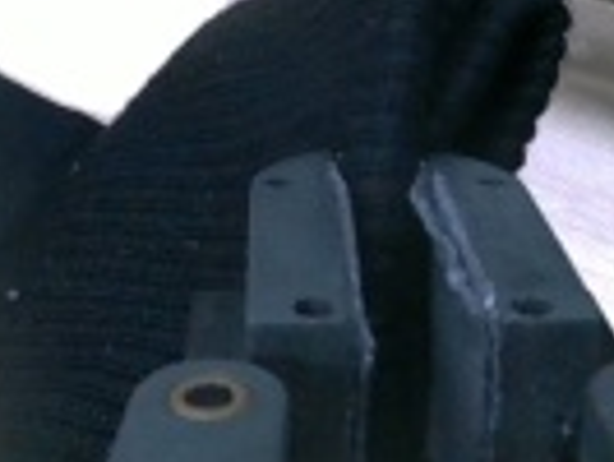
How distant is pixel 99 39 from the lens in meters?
0.240

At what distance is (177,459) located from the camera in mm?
62

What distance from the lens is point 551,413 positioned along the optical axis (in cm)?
7.6

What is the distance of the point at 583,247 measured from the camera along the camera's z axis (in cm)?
16.1

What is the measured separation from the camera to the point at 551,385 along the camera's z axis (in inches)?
2.95

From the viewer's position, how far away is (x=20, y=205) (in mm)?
208

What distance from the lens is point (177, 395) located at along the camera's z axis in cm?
6.7
